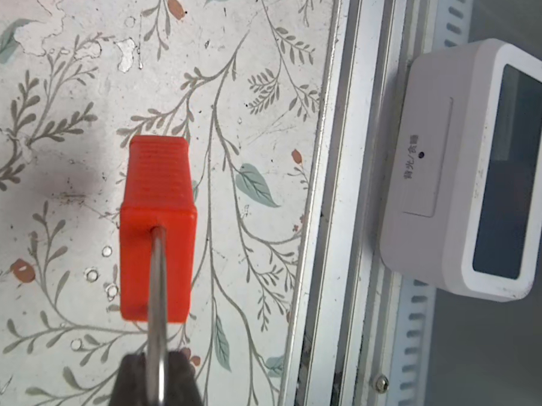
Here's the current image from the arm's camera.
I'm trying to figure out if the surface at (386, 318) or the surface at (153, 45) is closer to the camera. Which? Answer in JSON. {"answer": "surface at (153, 45)"}
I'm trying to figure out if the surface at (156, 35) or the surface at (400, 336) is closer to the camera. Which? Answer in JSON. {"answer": "surface at (156, 35)"}
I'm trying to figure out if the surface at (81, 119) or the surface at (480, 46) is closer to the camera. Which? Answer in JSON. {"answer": "surface at (81, 119)"}
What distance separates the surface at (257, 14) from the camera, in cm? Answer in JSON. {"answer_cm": 21.2}
